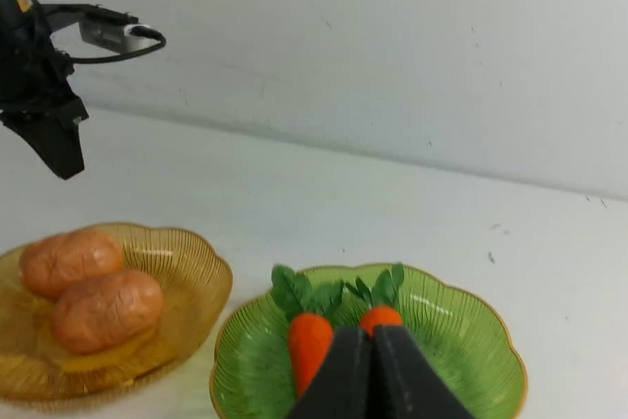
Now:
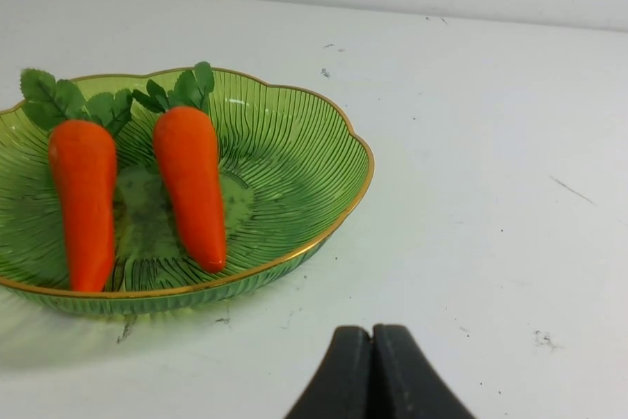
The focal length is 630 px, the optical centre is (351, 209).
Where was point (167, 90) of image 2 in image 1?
[371, 287]
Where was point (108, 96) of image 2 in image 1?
[328, 285]
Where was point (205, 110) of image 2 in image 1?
[396, 304]
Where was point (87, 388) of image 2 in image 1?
out of view
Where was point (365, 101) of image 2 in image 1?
[524, 292]
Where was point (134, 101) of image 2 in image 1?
[345, 288]
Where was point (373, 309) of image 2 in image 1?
out of view
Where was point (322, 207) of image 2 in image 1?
[485, 409]
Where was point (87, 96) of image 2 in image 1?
[314, 285]
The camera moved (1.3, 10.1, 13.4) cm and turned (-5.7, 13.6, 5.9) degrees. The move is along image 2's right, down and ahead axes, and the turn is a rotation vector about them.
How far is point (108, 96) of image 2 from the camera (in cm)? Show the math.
In image 1: (328, 285)
Lens distortion: small
Corrected for the turn = (328, 285) rotated by (5.7, -13.6, -5.9) degrees = (180, 233)
Parallax in y = 233 - 96 = 137 px
Pixels from centre = 233 - 209 = 24 px
Depth = (focal length · move down - pixels from centre · move ahead) / parallax = (630 · 10.1 - 24 · 13.4) / 137 = (6363 - 321.6) / 137 = 6041.4 / 137 = 44.1 cm
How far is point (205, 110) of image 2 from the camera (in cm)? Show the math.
In image 1: (396, 304)
Lens distortion: small
Corrected for the turn = (396, 304) rotated by (5.7, -13.6, -5.9) degrees = (252, 244)
Parallax in y = 244 - 110 = 134 px
Pixels from centre = 244 - 209 = 35 px
Depth = (focal length · move down - pixels from centre · move ahead) / parallax = (630 · 10.1 - 35 · 13.4) / 134 = (6363 - 469) / 134 = 5894 / 134 = 44.0 cm
